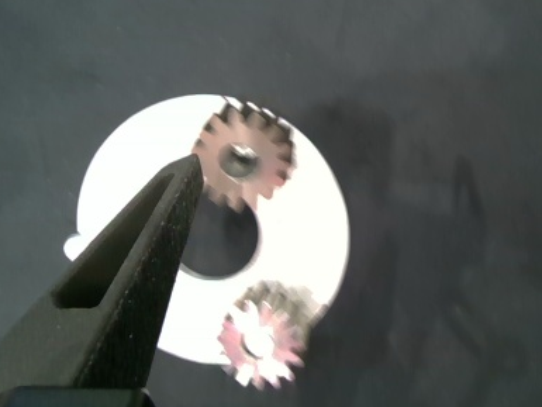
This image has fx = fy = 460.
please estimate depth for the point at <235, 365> 221 millimeters.
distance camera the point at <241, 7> 225 millimeters.
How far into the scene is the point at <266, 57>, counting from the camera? 227 millimeters.
